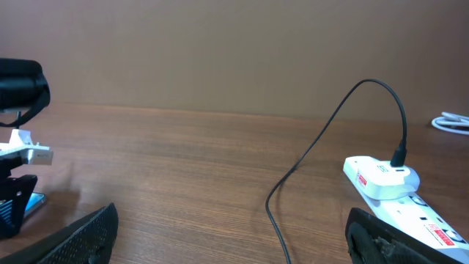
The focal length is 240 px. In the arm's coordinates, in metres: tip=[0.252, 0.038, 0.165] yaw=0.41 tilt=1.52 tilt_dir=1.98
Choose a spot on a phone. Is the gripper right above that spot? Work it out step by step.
Phone: pixel (38, 199)
Spot straight below the gripper: below the image
Error right in the image ≈ -0.298 m
Error up in the image ≈ 0.199 m
Image right, in the arm's axes = (cos(yaw), sin(yaw)) = (cos(0.41), sin(0.41)) = (0.917, 0.399)
Image up, in the arm's axes = (-sin(yaw), cos(yaw)) = (-0.399, 0.917)
Move = error right × image right + error up × image up = -0.298 × (0.917, 0.399) + 0.199 × (-0.399, 0.917) = (-0.353, 0.064) m
New position = tip + move = (0.252, 0.038) + (-0.353, 0.064) = (-0.101, 0.102) m
Length of the move = √((-0.353)² + 0.064²) = 0.359 m
Lined up (within 0.02 m)? 0.359 ≥ 0.02, so no
